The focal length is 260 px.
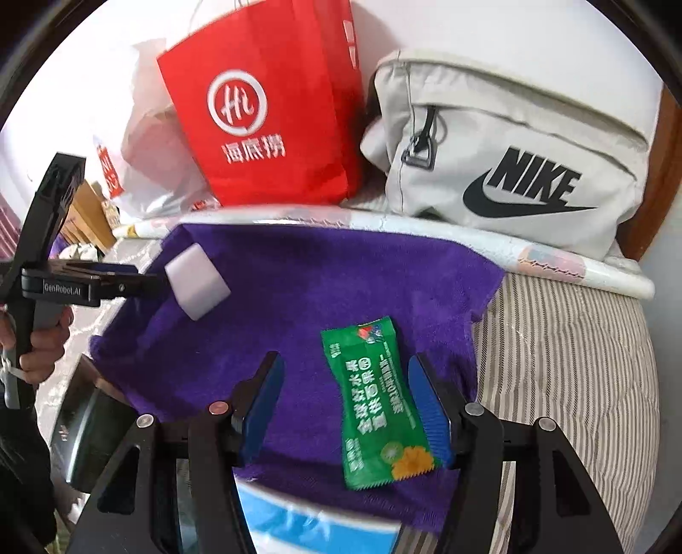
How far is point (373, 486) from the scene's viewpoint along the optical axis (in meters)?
0.112

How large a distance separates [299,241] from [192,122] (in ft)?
0.771

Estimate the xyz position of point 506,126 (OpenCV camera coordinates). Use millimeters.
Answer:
(137, -140, 162)

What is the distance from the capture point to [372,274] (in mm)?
229

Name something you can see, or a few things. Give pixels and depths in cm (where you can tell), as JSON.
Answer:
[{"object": "towel", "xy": [320, 290], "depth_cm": 23.4}, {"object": "grey Nike bag", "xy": [512, 158], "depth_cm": 17.2}, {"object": "blue-white pack", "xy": [316, 524]}, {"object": "green snack packet", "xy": [375, 401], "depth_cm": 15.1}]

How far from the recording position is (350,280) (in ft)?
0.770

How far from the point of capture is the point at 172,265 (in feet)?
0.807

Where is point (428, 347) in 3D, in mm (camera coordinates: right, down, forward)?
(53, 37, 161)

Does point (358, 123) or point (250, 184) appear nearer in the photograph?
point (358, 123)

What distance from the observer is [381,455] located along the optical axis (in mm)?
122

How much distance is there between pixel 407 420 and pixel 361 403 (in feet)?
0.106

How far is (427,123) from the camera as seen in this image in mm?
198

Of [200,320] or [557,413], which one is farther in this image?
[200,320]

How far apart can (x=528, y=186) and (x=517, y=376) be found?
0.162 m

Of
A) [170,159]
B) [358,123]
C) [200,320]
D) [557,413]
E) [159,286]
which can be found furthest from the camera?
[170,159]

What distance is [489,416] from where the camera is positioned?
0.065 m

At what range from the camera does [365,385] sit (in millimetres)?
163
